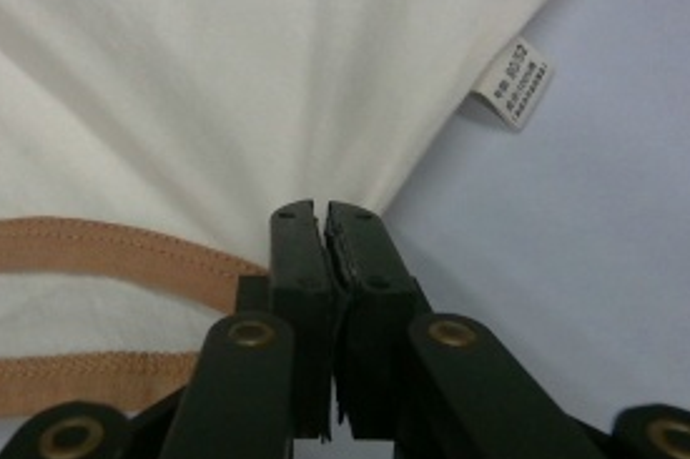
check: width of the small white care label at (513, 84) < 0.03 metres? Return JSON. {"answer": true}
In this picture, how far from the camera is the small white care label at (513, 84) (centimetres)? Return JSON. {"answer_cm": 13.6}
